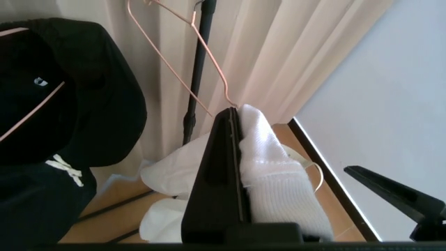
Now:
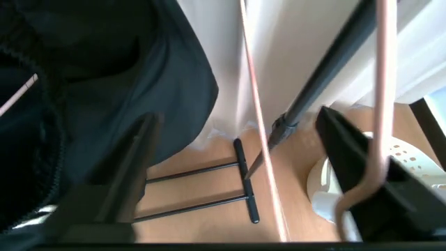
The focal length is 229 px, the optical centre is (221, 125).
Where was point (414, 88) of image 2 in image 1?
[285, 111]
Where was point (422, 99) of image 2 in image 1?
[293, 119]
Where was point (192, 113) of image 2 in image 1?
[131, 126]
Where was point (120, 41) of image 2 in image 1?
[91, 75]
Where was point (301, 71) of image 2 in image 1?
[205, 101]
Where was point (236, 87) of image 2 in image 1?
[160, 115]
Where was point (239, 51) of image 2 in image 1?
[159, 87]
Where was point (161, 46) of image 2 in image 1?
[111, 80]
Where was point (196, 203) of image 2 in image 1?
[134, 230]
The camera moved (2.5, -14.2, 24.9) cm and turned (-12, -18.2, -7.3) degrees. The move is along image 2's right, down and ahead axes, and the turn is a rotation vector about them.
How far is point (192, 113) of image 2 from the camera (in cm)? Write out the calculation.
Same point in image 1: (131, 126)
Lens distortion: small
With the camera's turn undone = (131, 126) rotated by (12, 18.2, 7.3) degrees = (210, 72)
Shift in y = 72 - 113 = -41 px
Pixels from centre = 72 - 125 = -53 px
Depth = (focal length * move down - pixels from centre * move ahead) / shift = (229 * (-14.2) - (-53) * 24.9) / (-41) = (-3251.8 - (-1319.7)) / (-41) = -1932.1 / (-41) = 47.1 cm
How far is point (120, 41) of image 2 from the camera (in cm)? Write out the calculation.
Same point in image 1: (91, 75)
Lens distortion: small
With the camera's turn undone = (91, 75) rotated by (12, 18.2, 7.3) degrees = (179, 19)
Shift in x = 179 - 120 = 59 px
Pixels from centre = 179 - 221 = -42 px
Depth = (focal length * move right - pixels from centre * move ahead) / shift = (229 * 2.5 - (-42) * 24.9) / 59 = (572.5 - (-1045.8)) / 59 = 1618.3 / 59 = 27.4 cm
